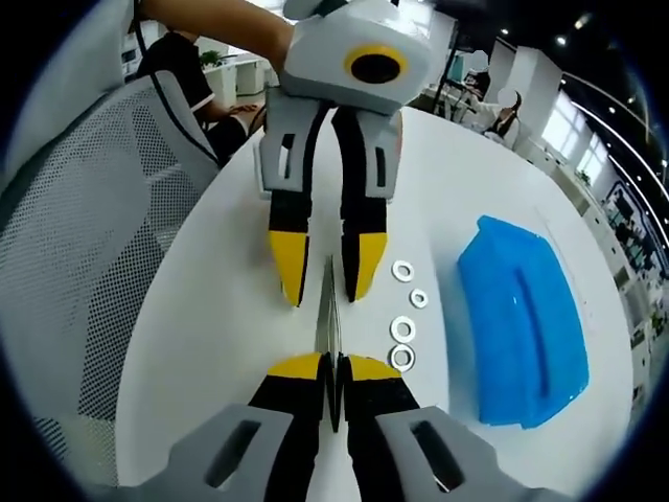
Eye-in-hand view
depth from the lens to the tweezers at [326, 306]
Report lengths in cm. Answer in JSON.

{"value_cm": 14.9}

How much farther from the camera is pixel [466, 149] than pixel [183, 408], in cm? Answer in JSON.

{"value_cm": 33.4}

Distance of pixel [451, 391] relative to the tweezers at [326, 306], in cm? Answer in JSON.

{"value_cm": 11.1}

